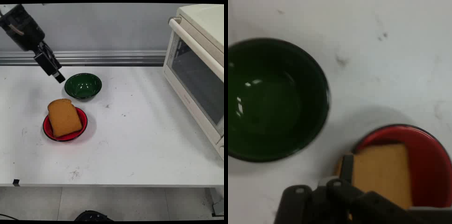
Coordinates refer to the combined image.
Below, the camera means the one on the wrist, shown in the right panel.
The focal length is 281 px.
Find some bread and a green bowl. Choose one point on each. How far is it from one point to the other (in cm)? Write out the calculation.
Bread: at (381, 173), depth ≈ 33.9 cm
Green bowl: at (265, 98), depth ≈ 37.0 cm
Gap in the image plane ≈ 17.6 cm
Depth gap = 37.0 − 33.9 = 3.1 cm
Straight-line distance = √(gap in the image plane² + depth gap²) = √(17.6² + 3.1²) = 17.9 cm
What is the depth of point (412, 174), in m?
0.408
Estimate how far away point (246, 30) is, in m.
0.385
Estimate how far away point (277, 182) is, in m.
0.371
